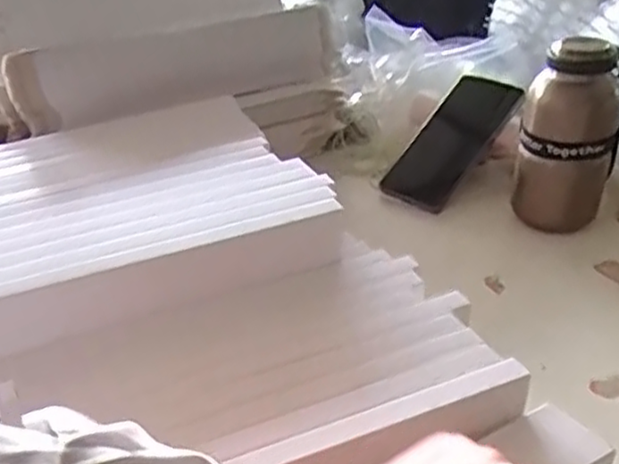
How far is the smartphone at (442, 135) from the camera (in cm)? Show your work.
Edges: (500, 81), (405, 202)
Physical size parallel to the image plane ≈ 15.8 cm
Apparent size = √((500 - 405)² + (202 - 81)²) = 154 px
Focal length ≈ 710 px
Depth = focal length · physical size / apparent size = 710 · 15.8 / 154 = 72.8 cm
